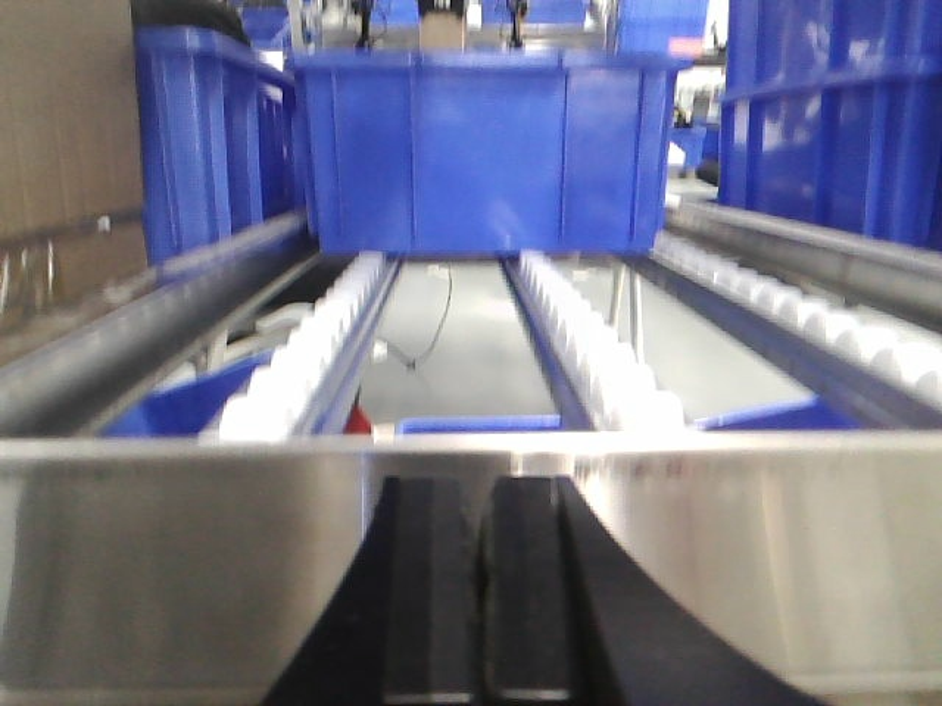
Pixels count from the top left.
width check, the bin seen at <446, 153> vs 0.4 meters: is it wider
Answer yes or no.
No
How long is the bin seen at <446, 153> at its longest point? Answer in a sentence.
At its longest, the bin seen at <446, 153> measures roughly 0.323 meters.
